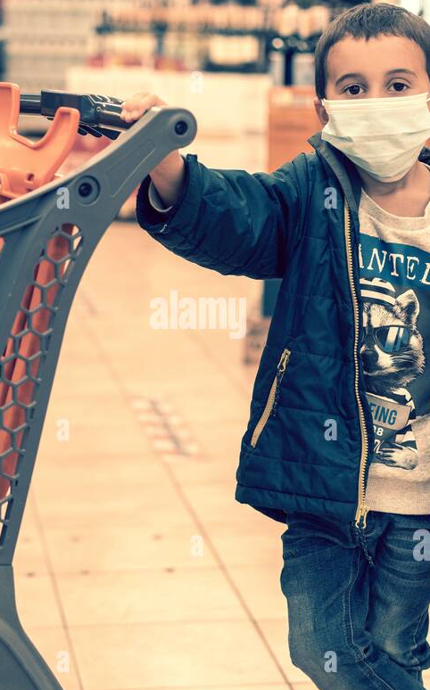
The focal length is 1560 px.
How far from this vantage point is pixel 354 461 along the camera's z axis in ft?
7.01

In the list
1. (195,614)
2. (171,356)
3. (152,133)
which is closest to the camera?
(152,133)

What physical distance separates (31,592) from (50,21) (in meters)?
10.8

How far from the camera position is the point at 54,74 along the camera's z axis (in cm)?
1390

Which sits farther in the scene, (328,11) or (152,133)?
(328,11)

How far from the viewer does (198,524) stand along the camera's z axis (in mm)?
4192

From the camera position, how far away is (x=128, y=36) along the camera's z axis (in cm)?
1111

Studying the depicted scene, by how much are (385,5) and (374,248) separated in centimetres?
34

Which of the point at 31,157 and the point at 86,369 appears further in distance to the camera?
the point at 86,369

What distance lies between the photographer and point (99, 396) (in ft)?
18.7

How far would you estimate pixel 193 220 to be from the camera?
2.06m

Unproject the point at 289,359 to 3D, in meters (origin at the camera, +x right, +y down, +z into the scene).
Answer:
(0.10, 0.02, 2.18)

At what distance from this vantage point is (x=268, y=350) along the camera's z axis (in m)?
2.22

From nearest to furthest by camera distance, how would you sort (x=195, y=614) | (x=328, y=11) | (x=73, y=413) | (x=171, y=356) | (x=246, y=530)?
1. (x=195, y=614)
2. (x=246, y=530)
3. (x=73, y=413)
4. (x=171, y=356)
5. (x=328, y=11)

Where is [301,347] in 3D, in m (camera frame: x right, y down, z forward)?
(0.12, 0.00, 2.16)

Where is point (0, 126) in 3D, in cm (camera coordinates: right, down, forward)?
(-29, -30, 214)

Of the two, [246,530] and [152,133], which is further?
[246,530]

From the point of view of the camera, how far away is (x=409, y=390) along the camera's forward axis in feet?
7.17

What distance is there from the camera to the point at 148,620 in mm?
3475

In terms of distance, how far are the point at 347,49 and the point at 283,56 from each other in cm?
435

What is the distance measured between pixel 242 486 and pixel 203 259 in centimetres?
33

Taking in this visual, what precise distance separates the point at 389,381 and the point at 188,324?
4.93 meters

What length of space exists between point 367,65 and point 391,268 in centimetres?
28
